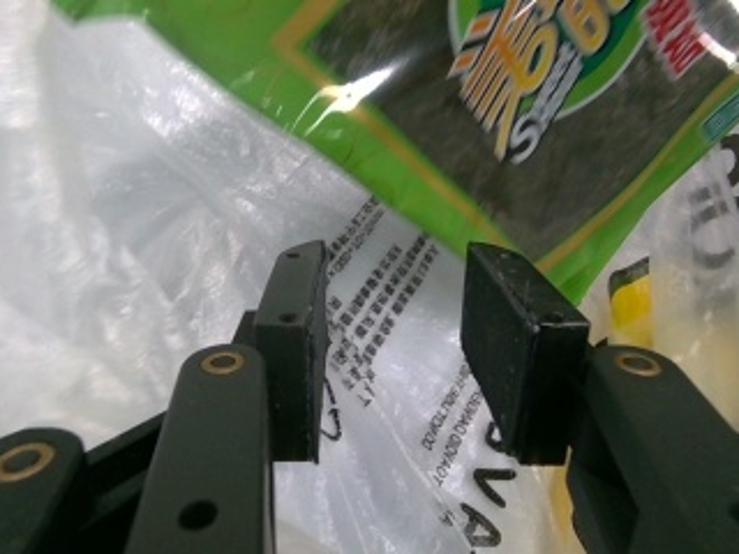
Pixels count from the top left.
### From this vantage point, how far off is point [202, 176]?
133 mm

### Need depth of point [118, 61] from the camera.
134 mm

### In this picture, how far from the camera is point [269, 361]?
74 mm

